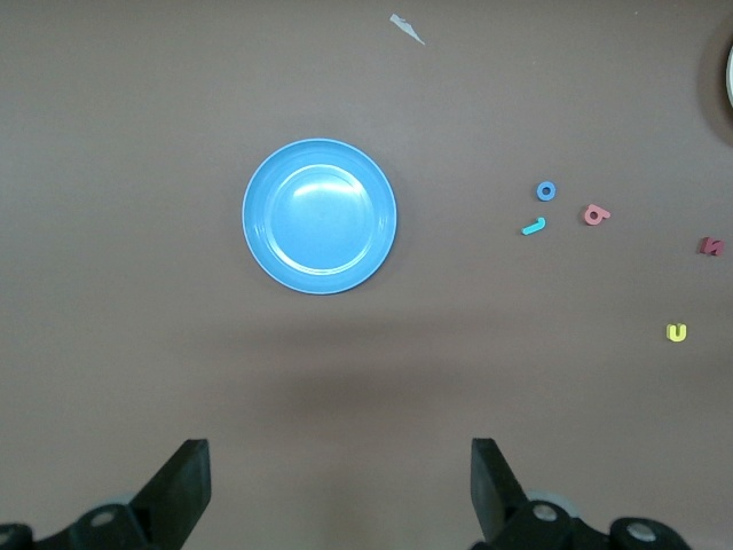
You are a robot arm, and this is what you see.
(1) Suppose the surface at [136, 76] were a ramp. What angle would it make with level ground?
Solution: about 0 degrees
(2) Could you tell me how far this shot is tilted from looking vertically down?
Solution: about 7 degrees
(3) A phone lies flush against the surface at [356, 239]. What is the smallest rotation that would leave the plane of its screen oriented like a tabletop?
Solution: about 2 degrees
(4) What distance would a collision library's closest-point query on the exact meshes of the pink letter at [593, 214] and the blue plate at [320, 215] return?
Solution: about 255 millimetres
